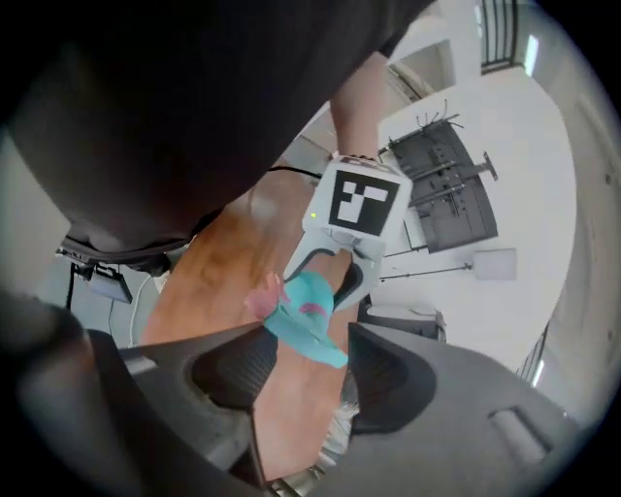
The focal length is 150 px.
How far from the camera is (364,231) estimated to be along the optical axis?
4.95 inches

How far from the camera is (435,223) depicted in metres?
1.069

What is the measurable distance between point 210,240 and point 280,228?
0.597 feet

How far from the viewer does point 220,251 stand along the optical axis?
26.9 centimetres

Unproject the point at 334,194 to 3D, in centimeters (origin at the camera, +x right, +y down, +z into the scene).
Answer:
(1.8, -4.4, 11.5)

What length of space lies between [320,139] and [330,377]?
9.301 ft

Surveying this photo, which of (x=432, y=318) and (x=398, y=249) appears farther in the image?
(x=398, y=249)

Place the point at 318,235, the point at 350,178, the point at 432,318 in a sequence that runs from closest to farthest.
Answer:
the point at 350,178 < the point at 318,235 < the point at 432,318

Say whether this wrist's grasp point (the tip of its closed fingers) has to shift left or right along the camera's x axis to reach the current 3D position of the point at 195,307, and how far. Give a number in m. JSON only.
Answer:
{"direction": "left", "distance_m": 0.203}

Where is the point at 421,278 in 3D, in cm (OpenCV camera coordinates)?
(111.7, 30.0, 128.8)

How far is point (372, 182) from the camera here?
0.328ft

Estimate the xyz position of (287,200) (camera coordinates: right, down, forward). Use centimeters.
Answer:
(-7.6, -14.8, 43.0)

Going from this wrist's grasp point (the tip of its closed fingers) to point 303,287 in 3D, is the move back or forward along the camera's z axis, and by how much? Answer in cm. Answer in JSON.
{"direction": "forward", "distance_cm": 8.7}

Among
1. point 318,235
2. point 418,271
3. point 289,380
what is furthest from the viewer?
point 418,271

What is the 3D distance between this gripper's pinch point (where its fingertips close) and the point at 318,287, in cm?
9.2

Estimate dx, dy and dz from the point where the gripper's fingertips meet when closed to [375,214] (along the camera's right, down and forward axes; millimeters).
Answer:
(58, -82, 7)

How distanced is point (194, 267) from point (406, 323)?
1.497 metres

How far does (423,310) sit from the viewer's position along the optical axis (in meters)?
1.206

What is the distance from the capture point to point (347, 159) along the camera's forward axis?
0.120 m

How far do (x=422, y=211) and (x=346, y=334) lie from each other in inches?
49.46

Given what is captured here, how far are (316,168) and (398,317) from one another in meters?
2.073

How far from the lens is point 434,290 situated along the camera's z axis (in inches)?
47.47

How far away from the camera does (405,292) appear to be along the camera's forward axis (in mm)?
1428

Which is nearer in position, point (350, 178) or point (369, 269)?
point (350, 178)

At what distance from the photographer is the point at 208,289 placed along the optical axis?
23.5 cm

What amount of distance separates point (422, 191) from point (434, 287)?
37.09 inches

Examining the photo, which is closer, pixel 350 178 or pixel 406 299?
pixel 350 178
